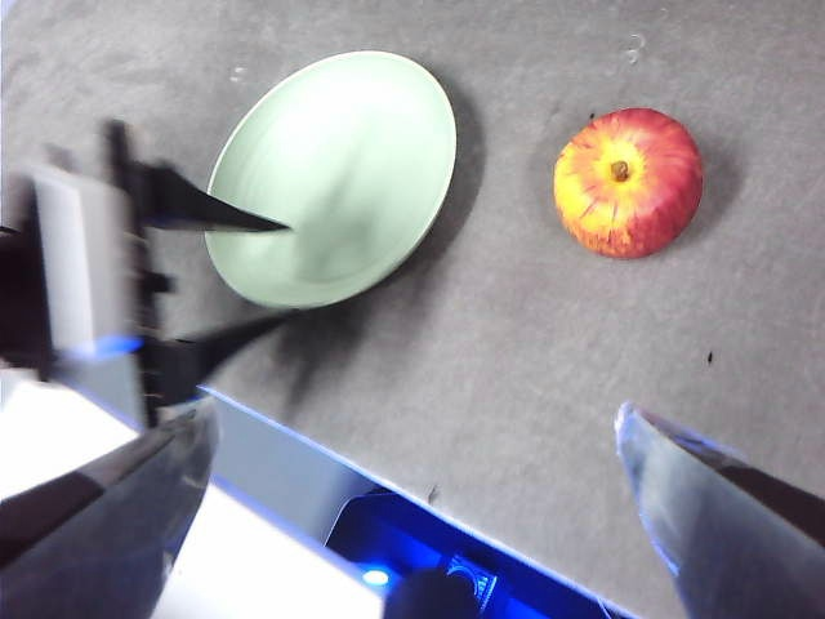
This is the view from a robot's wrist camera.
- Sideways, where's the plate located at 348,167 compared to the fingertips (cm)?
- Close to 5.4 centimeters to the left.
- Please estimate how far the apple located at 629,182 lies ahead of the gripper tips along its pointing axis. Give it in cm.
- Close to 16.4 centimeters.
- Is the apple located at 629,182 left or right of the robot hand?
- That's right.
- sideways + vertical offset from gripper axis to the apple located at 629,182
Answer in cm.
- It's 9.9 centimeters to the right and 2.8 centimeters up in the gripper's frame.
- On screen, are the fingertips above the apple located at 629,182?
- No.
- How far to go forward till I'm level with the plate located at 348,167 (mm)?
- Something like 325 millimeters.
